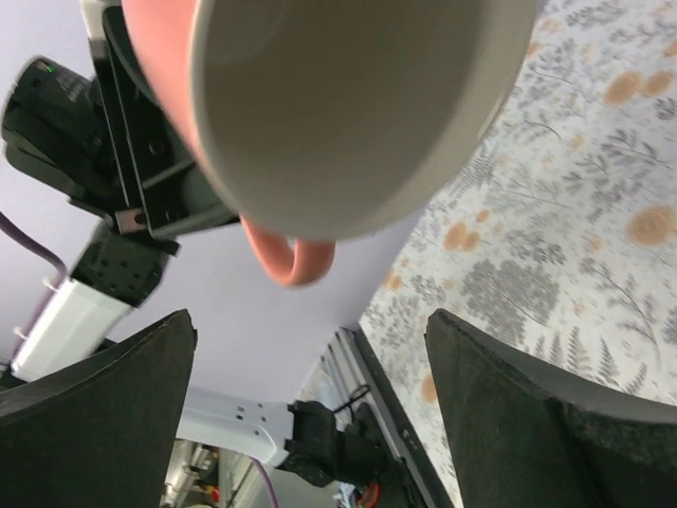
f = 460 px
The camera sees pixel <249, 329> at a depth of 0.853 m.
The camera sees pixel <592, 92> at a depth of 0.549 m.
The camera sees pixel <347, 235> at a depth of 0.114 m.
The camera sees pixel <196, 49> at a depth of 0.070 m.
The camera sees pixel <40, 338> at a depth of 0.367 m.
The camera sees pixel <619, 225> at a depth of 0.448 m.
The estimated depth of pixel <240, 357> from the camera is 0.869 m.
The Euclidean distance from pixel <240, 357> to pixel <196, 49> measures 0.848 m.
